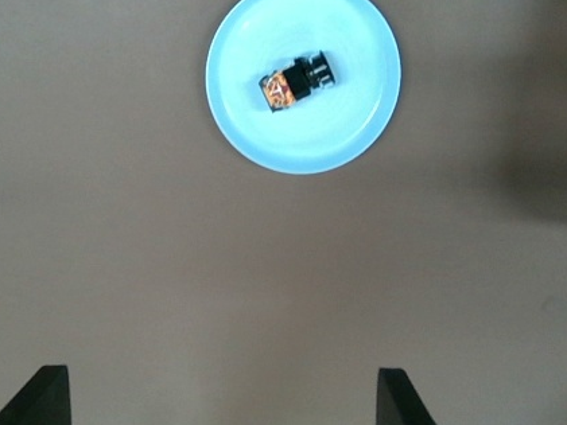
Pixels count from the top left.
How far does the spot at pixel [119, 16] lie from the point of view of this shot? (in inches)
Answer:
Approx. 19.4 in
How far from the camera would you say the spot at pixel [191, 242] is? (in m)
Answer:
Approx. 0.578 m
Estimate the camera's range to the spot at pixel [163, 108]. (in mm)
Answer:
Approx. 525 mm
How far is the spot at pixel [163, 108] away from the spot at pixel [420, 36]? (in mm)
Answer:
Approx. 262 mm
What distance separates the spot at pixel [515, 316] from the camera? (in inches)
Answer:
Approx. 23.9 in
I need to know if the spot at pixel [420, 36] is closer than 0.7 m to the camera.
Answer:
Yes
